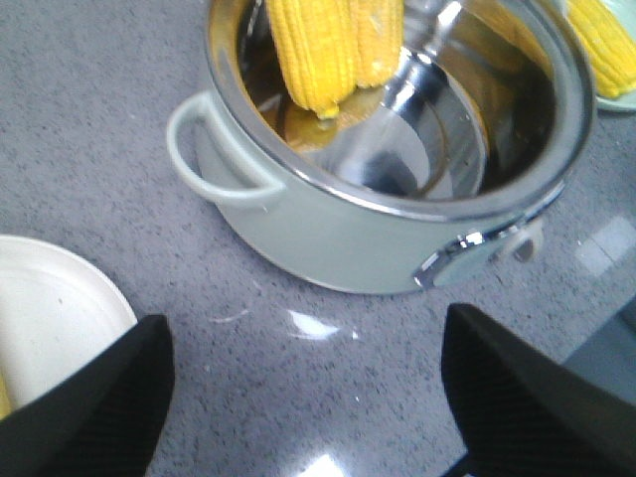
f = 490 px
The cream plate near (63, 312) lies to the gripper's left.
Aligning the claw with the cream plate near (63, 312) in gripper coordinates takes 152 mm to the left and 98 mm down.
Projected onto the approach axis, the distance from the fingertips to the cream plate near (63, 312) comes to 167 mm.
